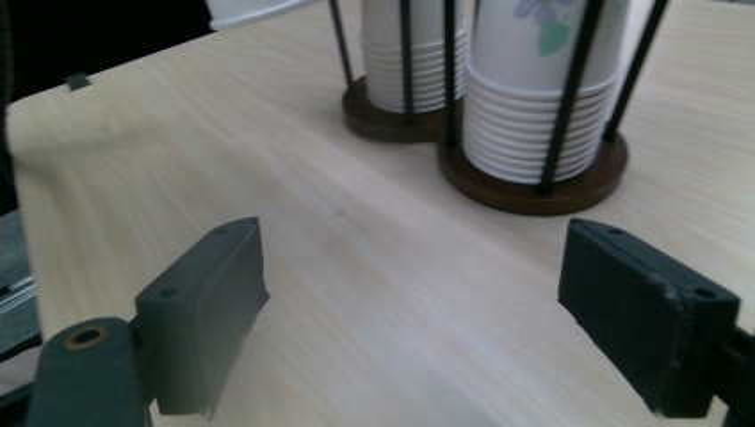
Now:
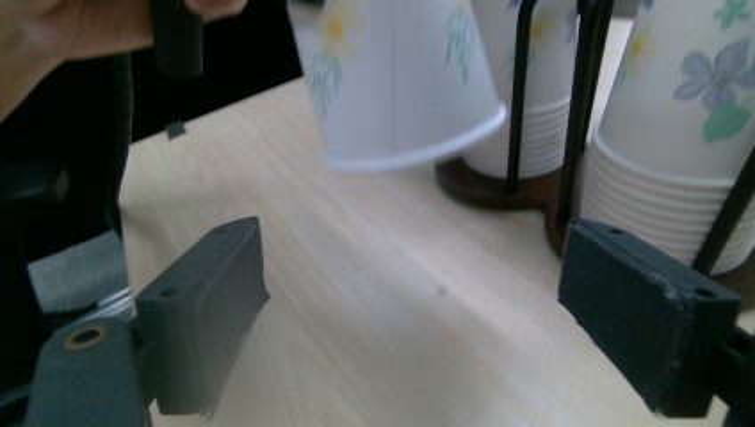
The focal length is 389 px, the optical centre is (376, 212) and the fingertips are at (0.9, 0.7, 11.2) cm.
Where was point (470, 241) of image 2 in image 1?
[370, 170]
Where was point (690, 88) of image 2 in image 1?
[525, 6]
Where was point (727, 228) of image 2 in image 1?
[562, 133]
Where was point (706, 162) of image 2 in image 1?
[542, 75]
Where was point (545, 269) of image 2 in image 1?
[433, 189]
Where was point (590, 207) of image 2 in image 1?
[468, 130]
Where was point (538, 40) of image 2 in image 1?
out of view
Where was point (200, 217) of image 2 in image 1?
[105, 163]
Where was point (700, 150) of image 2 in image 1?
[537, 64]
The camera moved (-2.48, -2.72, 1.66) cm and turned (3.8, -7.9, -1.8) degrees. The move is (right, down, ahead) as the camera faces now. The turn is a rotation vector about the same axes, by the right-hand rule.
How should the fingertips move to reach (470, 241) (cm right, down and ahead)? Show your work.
In image 1: (370, 170)
Lens distortion: small
Without the rotation = (370, 170) rotated by (-3.8, 7.9, 1.8) degrees = (425, 196)
Parallax in x = 425 − 470 = -45 px
Pixels from centre = 425 − 376 = 49 px
Depth = (focal length × move right − pixels from centre × move ahead) ÷ parallax = (389 × (-2.48) − 49 × 1.66) ÷ (-45) = (-964.72 − 81.34) ÷ (-45) = -1046.06 ÷ (-45) = 23.2 cm
Right of the camera = (x − centre x) × depth ÷ focal length = (470 − 376) × 23.2 ÷ 389 = 5.6 cm
Down from the camera = (y − centre y) × depth ÷ focal length = (241 − 212) × 23.2 ÷ 389 = 1.7 cm
From the fingertips = (right, down, depth) − fingertips = (5.6, 1.7, 23.2) − (0.9, 0.7, 11.2) = (4.7, 1.0, 12.0) cm
Between the fingers? no
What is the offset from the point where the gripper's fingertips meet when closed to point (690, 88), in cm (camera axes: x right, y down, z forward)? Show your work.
In image 1: (525, 6)
Lens distortion: small
Without the rotation = (525, 6) rotated by (-3.8, 7.9, 1.8) degrees = (591, 32)
Parallax in x = 591 − 690 = -99 px
Pixels from centre = 591 − 376 = 215 px
Depth = (focal length × move right − pixels from centre × move ahead) ÷ parallax = (389 × (-2.48) − 215 × 1.66) ÷ (-99) = (-964.72 − 356.9) ÷ (-99) = -1321.62 ÷ (-99) = 13.3 cm
Right of the camera = (x − centre x) × depth ÷ focal length = (690 − 376) × 13.3 ÷ 389 = 10.7 cm
Down from the camera = (y − centre y) × depth ÷ focal length = (88 − 212) × 13.3 ÷ 389 = -4.2 cm
From the fingertips = (right, down, depth) − fingertips = (10.7, -4.2, 13.3) − (0.9, 0.7, 11.2) = (9.8, -4.9, 2.1) cm
Between the fingers? no
